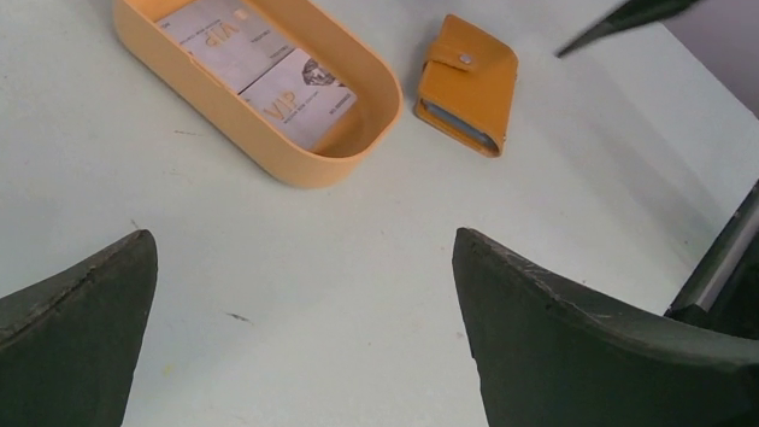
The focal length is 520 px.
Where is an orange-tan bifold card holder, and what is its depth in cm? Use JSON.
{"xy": [468, 77], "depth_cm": 38.8}
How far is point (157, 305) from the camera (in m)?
0.258
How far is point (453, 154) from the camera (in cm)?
37.7
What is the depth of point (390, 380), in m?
0.280
